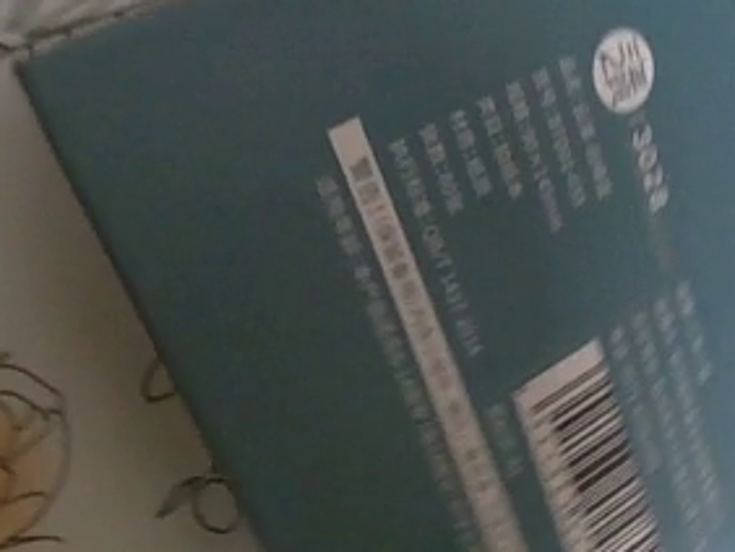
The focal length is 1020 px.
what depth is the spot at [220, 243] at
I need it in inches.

3.3 inches

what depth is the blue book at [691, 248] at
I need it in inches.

4.0 inches

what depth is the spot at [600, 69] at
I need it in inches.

3.7 inches

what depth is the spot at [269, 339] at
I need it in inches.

3.4 inches

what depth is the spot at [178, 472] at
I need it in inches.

3.6 inches

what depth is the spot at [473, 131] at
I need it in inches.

3.5 inches

